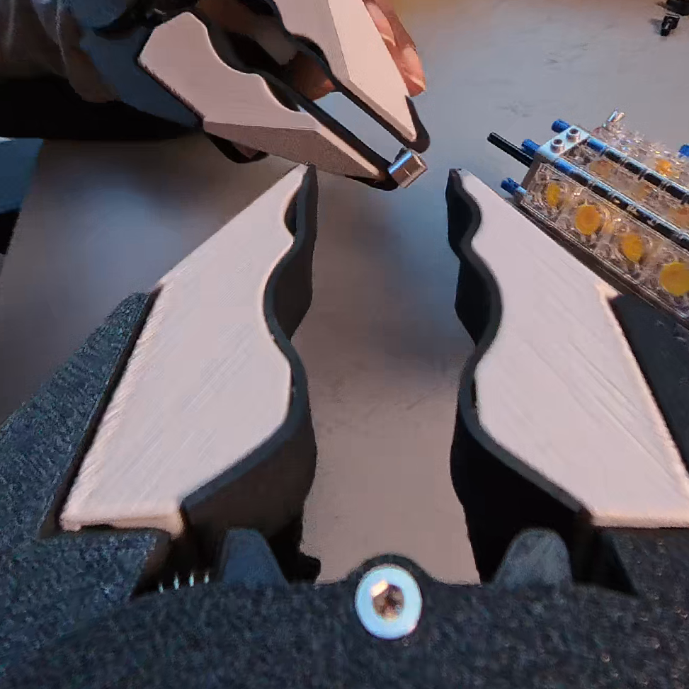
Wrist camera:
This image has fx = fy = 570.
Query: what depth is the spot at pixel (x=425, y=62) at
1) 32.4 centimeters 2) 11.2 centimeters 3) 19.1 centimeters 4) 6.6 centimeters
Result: 1)
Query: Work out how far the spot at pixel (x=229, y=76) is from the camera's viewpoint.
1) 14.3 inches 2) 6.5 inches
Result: 2)
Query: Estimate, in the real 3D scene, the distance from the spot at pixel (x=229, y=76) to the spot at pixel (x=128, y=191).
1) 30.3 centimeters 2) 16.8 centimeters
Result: 2)
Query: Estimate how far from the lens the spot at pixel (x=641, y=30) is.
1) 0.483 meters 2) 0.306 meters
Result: 2)
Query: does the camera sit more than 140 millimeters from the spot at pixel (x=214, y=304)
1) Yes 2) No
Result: 2)
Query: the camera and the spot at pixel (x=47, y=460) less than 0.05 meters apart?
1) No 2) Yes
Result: 1)
